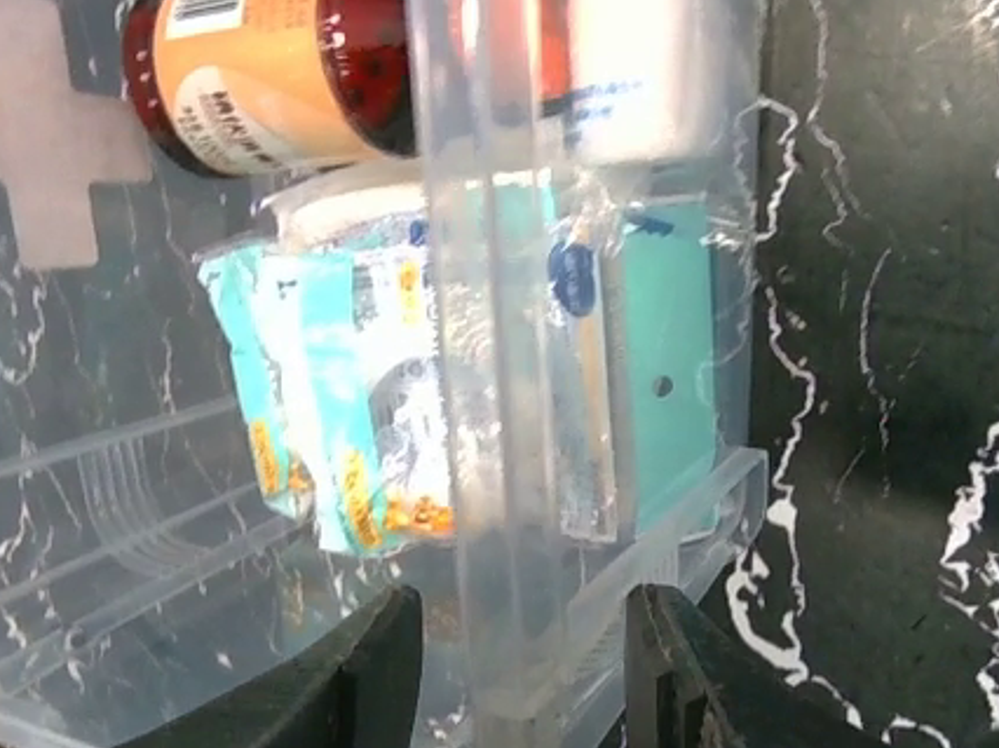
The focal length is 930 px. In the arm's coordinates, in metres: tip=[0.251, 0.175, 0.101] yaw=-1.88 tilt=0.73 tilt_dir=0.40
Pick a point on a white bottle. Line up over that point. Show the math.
White bottle: pixel (650, 17)
Spot straight below the gripper: (641, 511)
Offset right in the picture ~ -0.003 m
Offset up in the picture ~ 0.091 m
Picture right, in the arm's axes = (cos(yaw), sin(yaw)) = (cos(-1.88), sin(-1.88)) = (-0.304, -0.953)
Picture up, in the arm's axes = (-sin(yaw), cos(yaw)) = (0.953, -0.304)
Move = offset right * picture right + offset up * picture up = -0.003 * (-0.304, -0.953) + 0.091 * (0.953, -0.304) = (0.088, -0.025) m
New position = tip + move = (0.251, 0.175) + (0.088, -0.025) = (0.339, 0.150) m
Length of the move = sqrt(0.088**2 + (-0.025)**2) = 0.091 m
Lined up before the move (within 0.02 m)? 0.091 >= 0.02, so no
